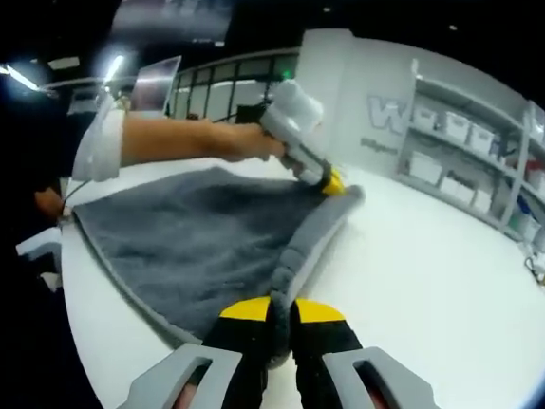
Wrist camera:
From the long white table at (435,284), how far is the spot at pixel (150,146)?
0.44 meters
Is the long white table at (435,284) or the spot at pixel (356,145) the nearer one?
the long white table at (435,284)
What's the distance to the spot at pixel (444,177) from the camera position?
1.64 meters
